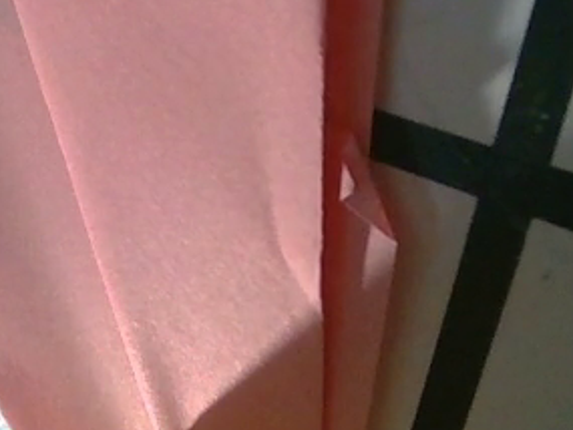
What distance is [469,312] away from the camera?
2.53 inches

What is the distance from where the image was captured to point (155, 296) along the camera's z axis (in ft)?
0.269

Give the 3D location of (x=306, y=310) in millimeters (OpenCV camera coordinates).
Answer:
(2, 8, 71)

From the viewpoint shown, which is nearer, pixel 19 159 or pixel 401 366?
pixel 401 366

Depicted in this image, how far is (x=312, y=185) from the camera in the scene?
0.067 metres

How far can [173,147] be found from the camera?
0.075 metres

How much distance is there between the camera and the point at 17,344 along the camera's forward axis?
104 millimetres

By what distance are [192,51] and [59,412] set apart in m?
0.057

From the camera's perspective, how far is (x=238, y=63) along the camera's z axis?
67mm

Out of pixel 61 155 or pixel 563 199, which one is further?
pixel 61 155

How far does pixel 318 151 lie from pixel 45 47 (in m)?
0.034

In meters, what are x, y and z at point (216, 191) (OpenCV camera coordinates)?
(-0.007, -0.002, 0.073)

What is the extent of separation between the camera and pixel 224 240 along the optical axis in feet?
0.244

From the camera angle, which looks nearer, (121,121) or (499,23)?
(499,23)

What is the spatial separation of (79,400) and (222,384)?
28mm

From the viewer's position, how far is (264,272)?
0.239 ft

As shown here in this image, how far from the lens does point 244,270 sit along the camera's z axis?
0.074 metres

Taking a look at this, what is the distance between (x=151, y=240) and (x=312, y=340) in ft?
0.064

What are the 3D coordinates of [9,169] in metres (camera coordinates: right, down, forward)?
(-0.034, -0.006, 0.093)
